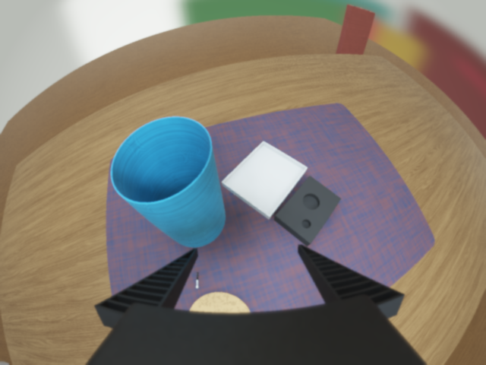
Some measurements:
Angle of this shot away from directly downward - 31°
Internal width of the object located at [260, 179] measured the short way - 9.3 centimetres
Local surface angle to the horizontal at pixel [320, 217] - 0°
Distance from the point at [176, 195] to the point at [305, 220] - 20.5 centimetres
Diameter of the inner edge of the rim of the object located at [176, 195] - 9.9 centimetres
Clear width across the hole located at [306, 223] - 1.4 centimetres
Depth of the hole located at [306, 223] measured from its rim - 0.8 centimetres
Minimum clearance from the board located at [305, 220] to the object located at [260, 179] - 0.6 centimetres
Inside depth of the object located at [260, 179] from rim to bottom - 1.0 centimetres
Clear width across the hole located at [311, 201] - 2.8 centimetres
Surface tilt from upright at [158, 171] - 1°
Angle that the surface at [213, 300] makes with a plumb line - 90°
